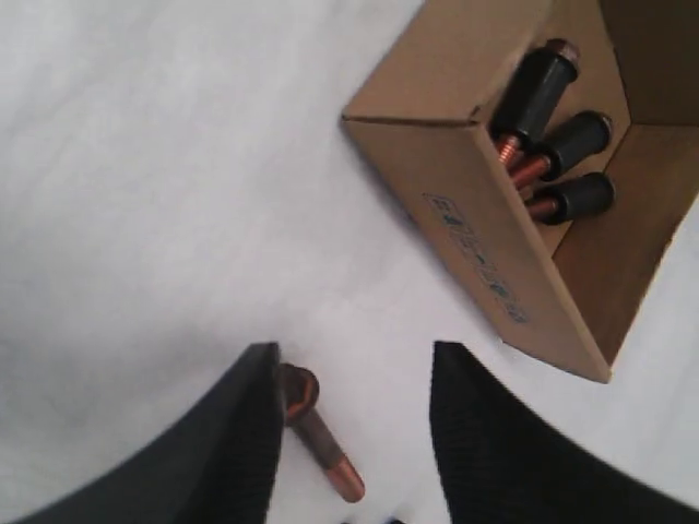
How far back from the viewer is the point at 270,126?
0.515ft

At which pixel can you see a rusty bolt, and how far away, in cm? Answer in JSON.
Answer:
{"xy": [320, 435], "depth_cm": 18.2}

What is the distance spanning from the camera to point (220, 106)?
0.146 m

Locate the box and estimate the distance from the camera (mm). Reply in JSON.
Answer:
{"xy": [471, 241], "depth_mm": 185}

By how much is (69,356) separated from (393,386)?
0.405 feet

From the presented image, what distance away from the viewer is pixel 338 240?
0.183 m

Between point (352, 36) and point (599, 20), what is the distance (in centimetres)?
14.6

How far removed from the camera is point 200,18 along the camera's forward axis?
0.138 m

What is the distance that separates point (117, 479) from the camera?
0.068 metres

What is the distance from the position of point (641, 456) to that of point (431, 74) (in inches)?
16.18

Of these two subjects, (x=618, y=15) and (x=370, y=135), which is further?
(x=618, y=15)

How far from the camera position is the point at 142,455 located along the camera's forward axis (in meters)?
0.075

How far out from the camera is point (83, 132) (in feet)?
0.414

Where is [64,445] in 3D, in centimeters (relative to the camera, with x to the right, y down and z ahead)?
(-7.2, 5.2, 13.8)

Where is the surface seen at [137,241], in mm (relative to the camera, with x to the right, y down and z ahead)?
(-55, 1, 139)

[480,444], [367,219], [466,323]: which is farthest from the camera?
[466,323]

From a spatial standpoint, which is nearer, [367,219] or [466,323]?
[367,219]

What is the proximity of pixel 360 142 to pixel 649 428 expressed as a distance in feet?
1.271

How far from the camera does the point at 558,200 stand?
0.778 ft
